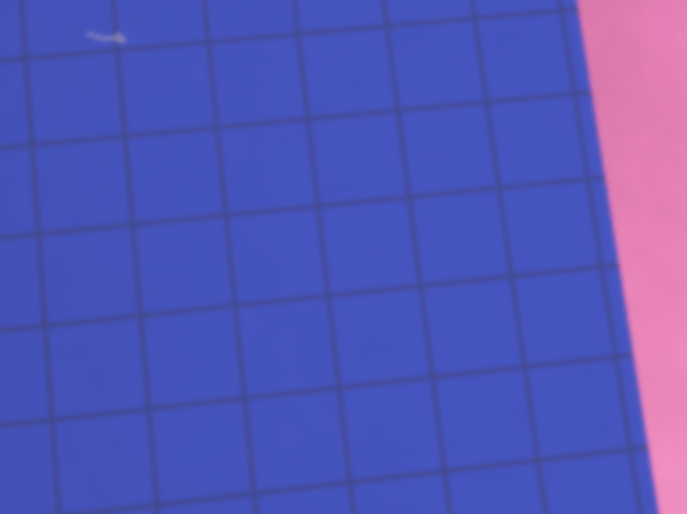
Q: Is the spot at pixel (6, 158) less than 60 cm away from where the picture was taken? Answer yes or no.
A: yes
Q: Give an estimate of the distance between the spot at pixel (377, 72) and the spot at pixel (382, 416).
A: I'd say 9.1 cm.
Q: Camera distance of the spot at pixel (382, 416)?
A: About 25.1 cm.
Q: Give an estimate of the distance between the spot at pixel (6, 158) and the spot at pixel (338, 227).
A: I'd say 8.7 cm.
